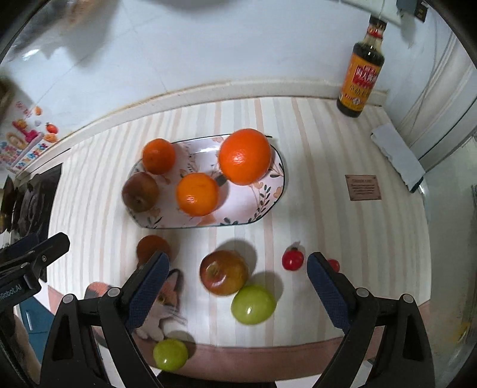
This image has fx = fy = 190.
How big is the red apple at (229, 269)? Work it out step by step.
Actual span ≈ 6.0 cm
Edge pixels: (202, 284), (245, 261)
Apparent span = √((245 - 202)² + (284 - 261)²) = 49 px
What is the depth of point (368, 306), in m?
0.055
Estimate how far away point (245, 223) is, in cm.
24.9
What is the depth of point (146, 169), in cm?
28.6
